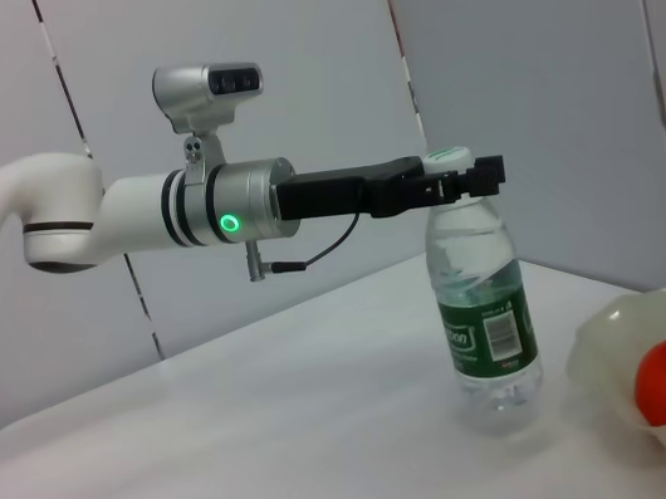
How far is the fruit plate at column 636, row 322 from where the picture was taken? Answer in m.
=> Close to 0.580 m.
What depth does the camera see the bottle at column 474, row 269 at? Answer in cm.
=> I'd estimate 51.2 cm.
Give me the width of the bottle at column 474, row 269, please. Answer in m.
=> Close to 0.059 m.
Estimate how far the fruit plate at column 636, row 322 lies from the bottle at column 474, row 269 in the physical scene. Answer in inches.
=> ~6.1 in
